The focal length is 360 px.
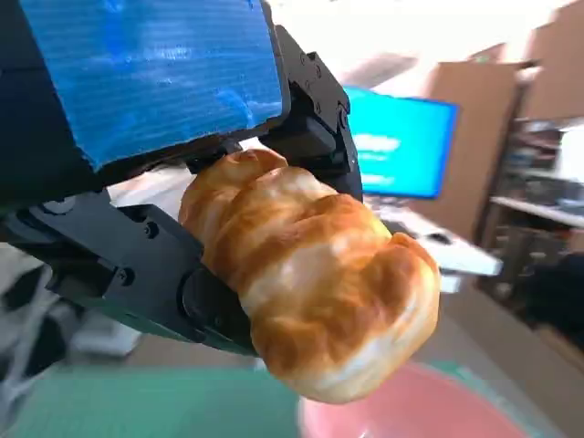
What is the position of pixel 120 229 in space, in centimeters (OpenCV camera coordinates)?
(-3.6, 0.2, 7.6)

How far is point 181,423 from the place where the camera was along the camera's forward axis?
0.353 meters

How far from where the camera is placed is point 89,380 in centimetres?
38.5

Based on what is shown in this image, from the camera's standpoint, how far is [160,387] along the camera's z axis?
1.298 ft

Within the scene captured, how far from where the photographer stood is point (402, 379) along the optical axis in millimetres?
363

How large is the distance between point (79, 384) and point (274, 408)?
209mm

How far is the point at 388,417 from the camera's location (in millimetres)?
354

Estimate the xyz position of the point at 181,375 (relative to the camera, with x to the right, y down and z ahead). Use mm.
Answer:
(-130, 183, 422)

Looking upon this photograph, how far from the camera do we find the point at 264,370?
1.517ft

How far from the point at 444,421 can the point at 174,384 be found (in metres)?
0.288

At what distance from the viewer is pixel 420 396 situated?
1.163 ft

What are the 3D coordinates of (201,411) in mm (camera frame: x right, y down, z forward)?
(-94, 200, 374)

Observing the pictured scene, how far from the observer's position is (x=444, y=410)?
0.347 m

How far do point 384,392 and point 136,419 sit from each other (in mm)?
248

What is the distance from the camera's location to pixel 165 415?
35.9 centimetres
